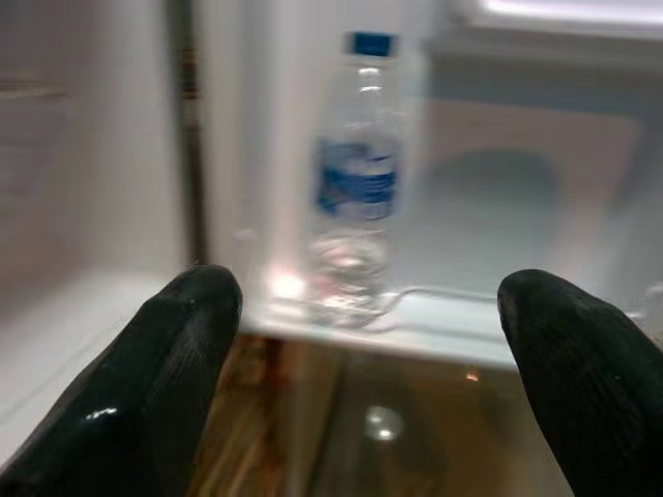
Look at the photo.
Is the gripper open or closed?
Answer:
It is open.
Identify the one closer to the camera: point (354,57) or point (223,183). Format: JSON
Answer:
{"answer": "point (354,57)"}
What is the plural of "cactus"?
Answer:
Cacti or cactuses.
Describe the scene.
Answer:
Two black gripper fingers reach in from the lower corners toward a white shelf that looks like part of an open fridge door. A clear plastic bottle with a blue cap and blue label stands on the shelf. Below it is a brownish, shiny surface with some reflected light.
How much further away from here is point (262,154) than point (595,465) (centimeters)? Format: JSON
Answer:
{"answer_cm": 26.1}
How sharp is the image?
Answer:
The image is blurry, especially in the background.
